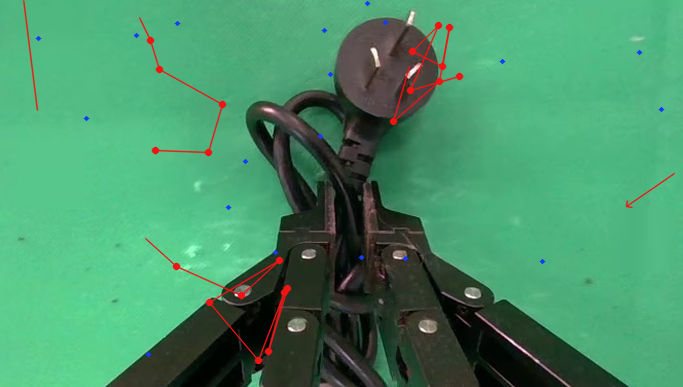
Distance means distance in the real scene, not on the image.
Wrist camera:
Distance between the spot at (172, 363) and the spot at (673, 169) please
20.6 centimetres

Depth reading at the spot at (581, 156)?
19.1 centimetres

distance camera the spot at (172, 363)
8.6 centimetres

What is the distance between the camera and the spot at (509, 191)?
19.5 centimetres

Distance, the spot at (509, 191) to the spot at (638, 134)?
5.6 centimetres

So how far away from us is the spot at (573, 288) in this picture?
20.4 centimetres

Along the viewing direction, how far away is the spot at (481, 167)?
19.3 centimetres

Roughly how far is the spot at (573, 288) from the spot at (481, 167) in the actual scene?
7.1 centimetres

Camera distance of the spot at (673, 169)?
19.1 centimetres

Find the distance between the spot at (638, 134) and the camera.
18.8 centimetres

